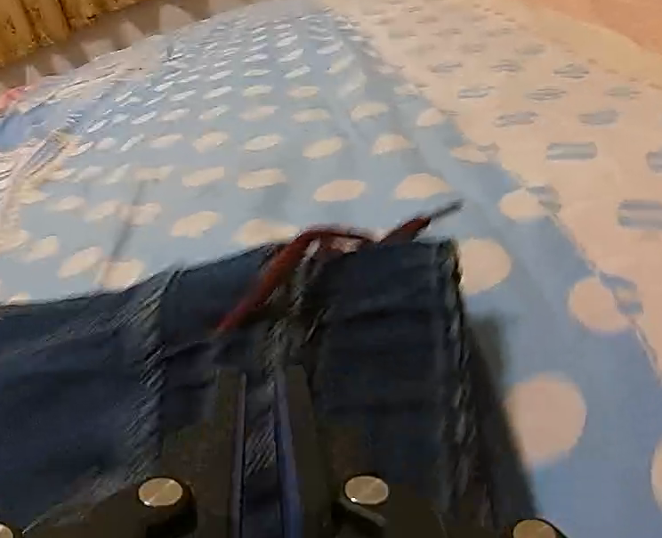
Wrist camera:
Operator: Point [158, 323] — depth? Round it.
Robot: 19 cm
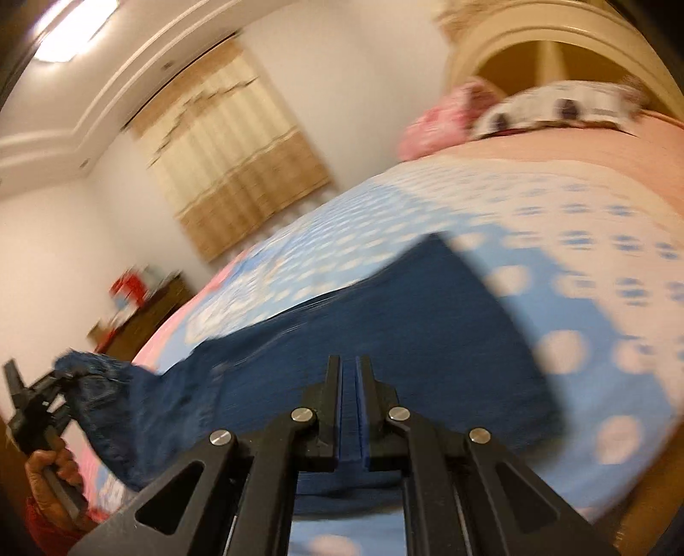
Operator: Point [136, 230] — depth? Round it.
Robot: 223 cm
